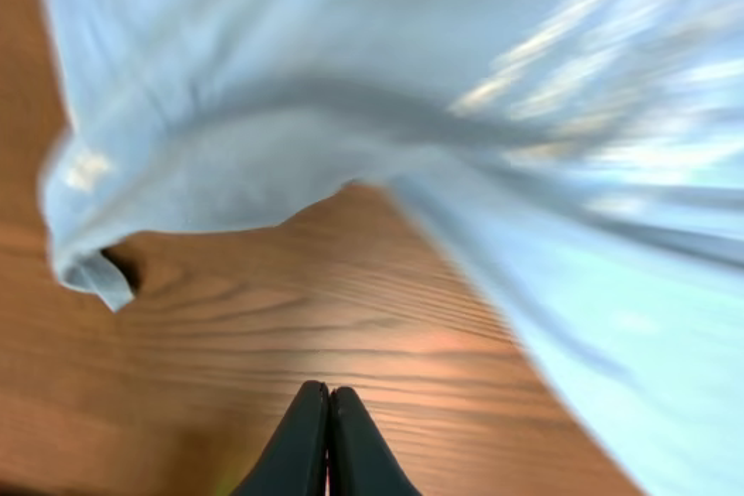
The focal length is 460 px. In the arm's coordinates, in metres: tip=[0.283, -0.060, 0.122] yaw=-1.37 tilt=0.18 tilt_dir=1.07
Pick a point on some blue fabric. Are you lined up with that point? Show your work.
Blue fabric: pixel (558, 115)
Spot straight below the gripper: (368, 221)
Gap right in the picture ~ 0.078 m
Gap up in the picture ~ 0.052 m
Picture right, in the arm's axes = (cos(yaw), sin(yaw)) = (cos(-1.37), sin(-1.37)) = (0.199, -0.980)
Picture up, in the arm's axes = (-sin(yaw), cos(yaw)) = (0.980, 0.199)
Move = gap right * picture right + gap up * picture up = 0.078 * (0.199, -0.980) + 0.052 * (0.980, 0.199) = (0.066, -0.066) m
Goal = tip + move = (0.283, -0.060) + (0.066, -0.066) = (0.349, -0.126) m
Length of the move = sqrt(0.066**2 + (-0.066)**2) = 0.093 m
Lined up (within 0.02 m)? 0.093 >= 0.02, so no
